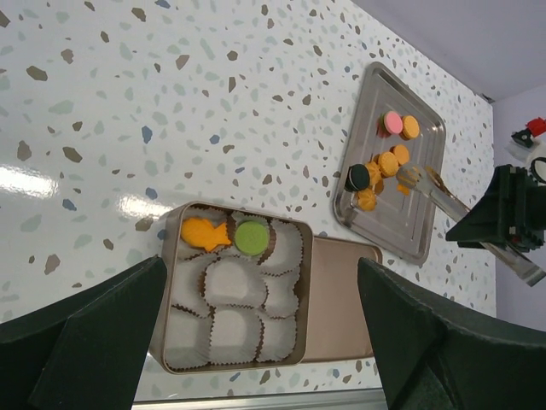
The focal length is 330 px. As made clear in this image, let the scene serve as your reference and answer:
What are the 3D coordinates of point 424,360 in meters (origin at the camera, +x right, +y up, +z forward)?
(0.037, -0.038, 0.083)

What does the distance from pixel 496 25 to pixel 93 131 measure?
0.799 m

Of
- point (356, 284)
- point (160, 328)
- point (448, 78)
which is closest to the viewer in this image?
point (160, 328)

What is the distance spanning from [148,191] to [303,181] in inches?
9.25

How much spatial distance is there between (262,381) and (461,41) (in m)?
0.807

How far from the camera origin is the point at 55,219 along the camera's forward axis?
344mm

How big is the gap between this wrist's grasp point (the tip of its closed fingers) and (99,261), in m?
0.286

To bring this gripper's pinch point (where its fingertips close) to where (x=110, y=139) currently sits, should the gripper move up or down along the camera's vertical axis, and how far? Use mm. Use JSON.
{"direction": "up", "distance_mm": 103}

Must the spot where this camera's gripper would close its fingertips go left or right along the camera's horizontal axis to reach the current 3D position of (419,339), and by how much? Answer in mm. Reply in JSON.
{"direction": "right", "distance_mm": 44}

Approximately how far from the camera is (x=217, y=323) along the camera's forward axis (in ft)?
1.322

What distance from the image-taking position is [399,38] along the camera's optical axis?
2.355 feet

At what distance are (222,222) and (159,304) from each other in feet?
0.927

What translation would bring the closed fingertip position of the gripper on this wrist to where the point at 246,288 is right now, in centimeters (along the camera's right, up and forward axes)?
(-3.4, -7.9, 28.1)

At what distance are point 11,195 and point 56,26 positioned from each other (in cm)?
19.5

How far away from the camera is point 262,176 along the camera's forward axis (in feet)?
1.596

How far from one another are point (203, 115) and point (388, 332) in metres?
0.403

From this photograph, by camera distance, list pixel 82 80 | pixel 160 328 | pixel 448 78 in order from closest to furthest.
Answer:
pixel 160 328 → pixel 82 80 → pixel 448 78

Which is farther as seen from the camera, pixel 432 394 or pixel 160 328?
pixel 160 328

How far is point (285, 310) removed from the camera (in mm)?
446

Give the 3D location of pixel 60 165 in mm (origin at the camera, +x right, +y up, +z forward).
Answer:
(-233, 46, 353)

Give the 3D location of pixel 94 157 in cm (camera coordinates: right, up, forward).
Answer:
(-20.7, 5.6, 37.1)

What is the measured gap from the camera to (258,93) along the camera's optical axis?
1.646 ft

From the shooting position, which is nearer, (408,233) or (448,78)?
(408,233)

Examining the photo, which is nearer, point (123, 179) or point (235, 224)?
point (123, 179)

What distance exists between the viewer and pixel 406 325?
9.3 centimetres

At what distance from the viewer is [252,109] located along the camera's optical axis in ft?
1.612

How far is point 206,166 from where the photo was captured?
0.441 metres
